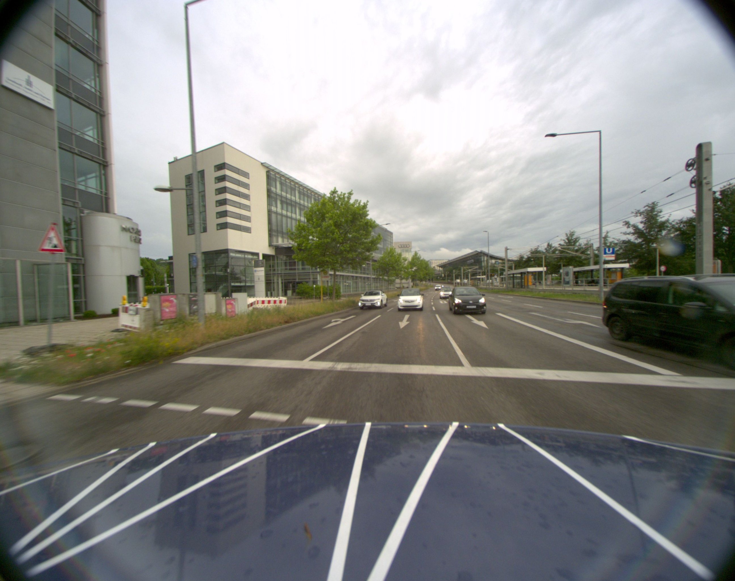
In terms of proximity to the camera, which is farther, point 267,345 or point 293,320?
point 293,320

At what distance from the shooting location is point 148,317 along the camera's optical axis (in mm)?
8750

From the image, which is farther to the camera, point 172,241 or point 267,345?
point 172,241

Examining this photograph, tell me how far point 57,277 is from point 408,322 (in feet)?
64.1

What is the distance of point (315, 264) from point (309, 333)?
14.3m

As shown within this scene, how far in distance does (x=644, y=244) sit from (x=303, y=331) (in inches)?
2414

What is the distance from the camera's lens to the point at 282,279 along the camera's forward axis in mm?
47663

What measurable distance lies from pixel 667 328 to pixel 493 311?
34.7ft

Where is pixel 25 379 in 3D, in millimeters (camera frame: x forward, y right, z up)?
(4728, -6293, -1578)

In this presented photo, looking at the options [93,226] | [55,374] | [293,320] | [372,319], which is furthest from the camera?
[93,226]

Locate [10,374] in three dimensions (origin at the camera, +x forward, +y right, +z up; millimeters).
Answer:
(5135, -7127, -1618)

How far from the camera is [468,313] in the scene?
45.2 ft

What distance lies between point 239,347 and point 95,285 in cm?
1645

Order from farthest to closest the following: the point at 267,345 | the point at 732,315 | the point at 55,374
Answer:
the point at 267,345 → the point at 55,374 → the point at 732,315

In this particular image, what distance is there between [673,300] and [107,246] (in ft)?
87.7

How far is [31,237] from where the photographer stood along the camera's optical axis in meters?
13.5

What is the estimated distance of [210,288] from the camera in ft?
130

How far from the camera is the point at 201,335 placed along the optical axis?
7881 millimetres

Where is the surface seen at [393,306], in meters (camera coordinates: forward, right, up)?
(23.74, 2.28, -1.20)

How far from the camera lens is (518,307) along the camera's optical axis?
17541 millimetres

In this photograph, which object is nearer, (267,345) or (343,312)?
(267,345)

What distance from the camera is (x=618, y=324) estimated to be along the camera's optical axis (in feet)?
22.3

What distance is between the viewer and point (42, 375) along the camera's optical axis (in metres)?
4.87
